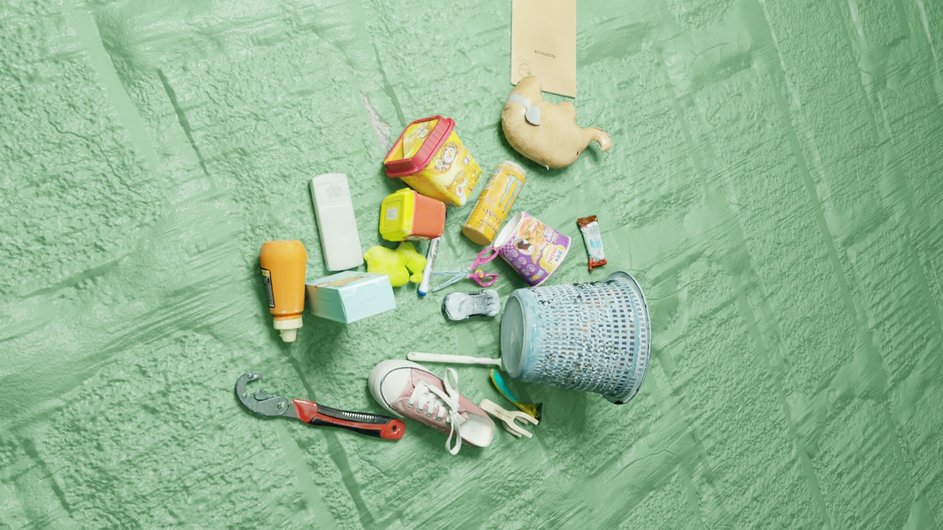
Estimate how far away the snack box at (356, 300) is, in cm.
96.6
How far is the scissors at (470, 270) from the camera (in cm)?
113.0
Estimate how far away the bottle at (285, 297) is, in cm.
98.4
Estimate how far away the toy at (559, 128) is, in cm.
122.3
